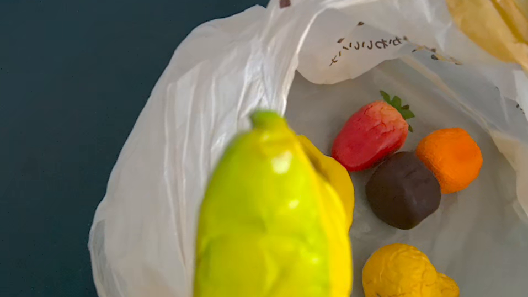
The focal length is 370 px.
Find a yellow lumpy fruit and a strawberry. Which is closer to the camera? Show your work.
Yellow lumpy fruit: at (404, 290), depth ≈ 28.7 cm
Strawberry: at (372, 134), depth ≈ 34.3 cm
Depths: 28.7 < 34.3
Closer: yellow lumpy fruit
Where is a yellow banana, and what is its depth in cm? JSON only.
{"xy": [271, 275], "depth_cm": 6.6}
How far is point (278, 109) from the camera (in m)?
0.160
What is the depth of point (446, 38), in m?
0.149
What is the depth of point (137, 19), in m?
0.389
